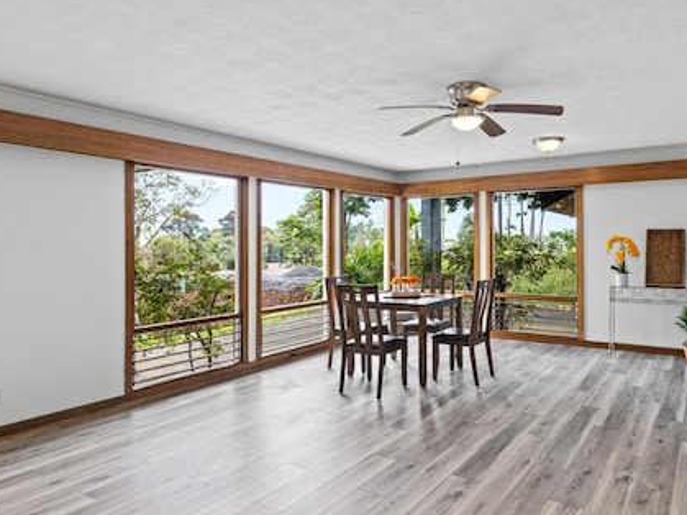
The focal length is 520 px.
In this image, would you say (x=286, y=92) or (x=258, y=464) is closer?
(x=258, y=464)

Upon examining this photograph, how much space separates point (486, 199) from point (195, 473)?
523 centimetres

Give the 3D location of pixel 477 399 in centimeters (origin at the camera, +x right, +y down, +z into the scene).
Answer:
(116, 121, 431)

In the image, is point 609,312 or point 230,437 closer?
point 230,437

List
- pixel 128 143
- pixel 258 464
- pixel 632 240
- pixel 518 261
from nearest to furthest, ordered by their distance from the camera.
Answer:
1. pixel 258 464
2. pixel 128 143
3. pixel 632 240
4. pixel 518 261

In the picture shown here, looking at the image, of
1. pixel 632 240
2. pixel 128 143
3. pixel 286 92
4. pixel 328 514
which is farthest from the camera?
pixel 632 240

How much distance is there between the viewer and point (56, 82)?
378cm

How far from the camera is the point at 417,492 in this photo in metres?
2.76

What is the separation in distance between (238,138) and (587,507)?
452 centimetres

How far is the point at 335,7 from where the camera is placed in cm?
243

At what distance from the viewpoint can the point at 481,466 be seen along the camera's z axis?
119 inches

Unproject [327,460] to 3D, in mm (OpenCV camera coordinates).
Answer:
(-86, 1246, 3242)

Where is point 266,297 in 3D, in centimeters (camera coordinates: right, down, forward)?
(-83, 45, 595)

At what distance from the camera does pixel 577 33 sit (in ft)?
8.38

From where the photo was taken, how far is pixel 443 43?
276 cm

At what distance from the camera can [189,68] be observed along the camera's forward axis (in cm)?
338

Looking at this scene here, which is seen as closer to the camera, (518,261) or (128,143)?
(128,143)

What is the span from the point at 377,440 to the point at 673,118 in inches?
146

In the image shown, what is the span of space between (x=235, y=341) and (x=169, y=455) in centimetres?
213

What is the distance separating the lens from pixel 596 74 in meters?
3.16

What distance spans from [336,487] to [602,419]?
2.15 meters

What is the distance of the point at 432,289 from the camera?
6.33m

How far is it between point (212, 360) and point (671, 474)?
13.5 ft
